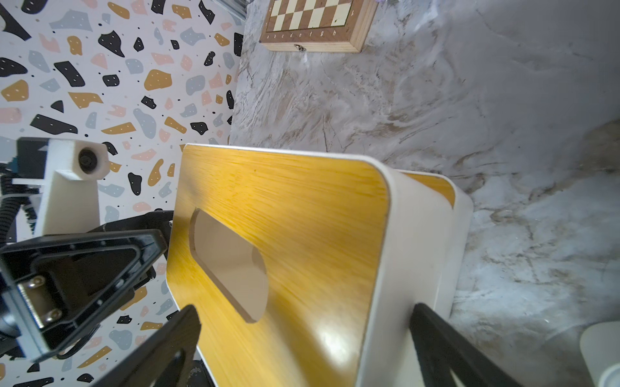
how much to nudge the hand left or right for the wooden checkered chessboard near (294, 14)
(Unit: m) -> Left 0.023 meters.
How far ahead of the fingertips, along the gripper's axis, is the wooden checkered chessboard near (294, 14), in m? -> Around 0.385 meters.
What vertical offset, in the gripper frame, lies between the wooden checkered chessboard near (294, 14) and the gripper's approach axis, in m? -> Up 0.175 meters.
